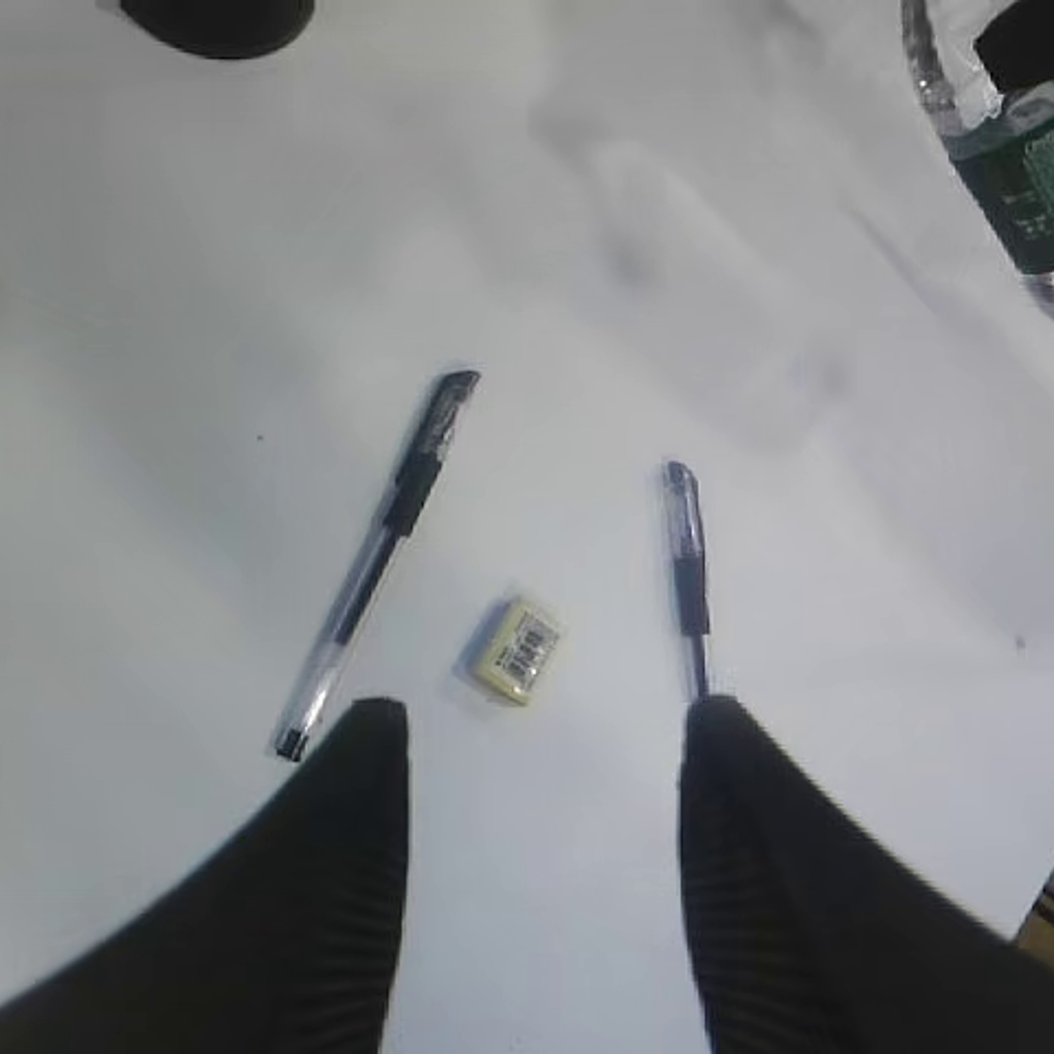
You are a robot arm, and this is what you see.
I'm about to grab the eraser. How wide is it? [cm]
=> approximately 2.5 cm
